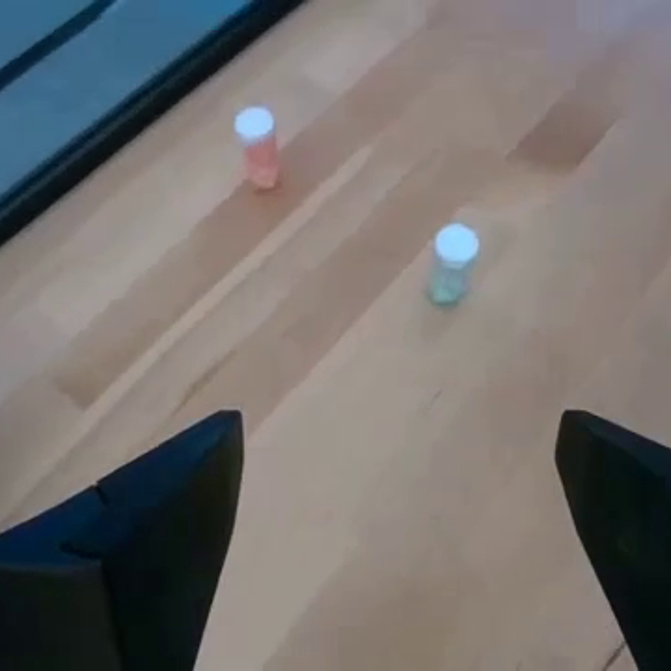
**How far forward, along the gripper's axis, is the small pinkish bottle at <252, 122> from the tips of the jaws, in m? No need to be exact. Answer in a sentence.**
The axial distance from the jaws to the small pinkish bottle at <252, 122> is 0.34 m.

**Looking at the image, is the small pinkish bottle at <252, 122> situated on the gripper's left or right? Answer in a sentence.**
From the hand's current position, the small pinkish bottle at <252, 122> is to the left.

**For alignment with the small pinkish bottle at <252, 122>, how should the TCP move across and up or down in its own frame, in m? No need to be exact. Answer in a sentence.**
The sideways and vertical offset from the gripper's axis to the small pinkish bottle at <252, 122> is 0.07 m to the left and 0.06 m up.

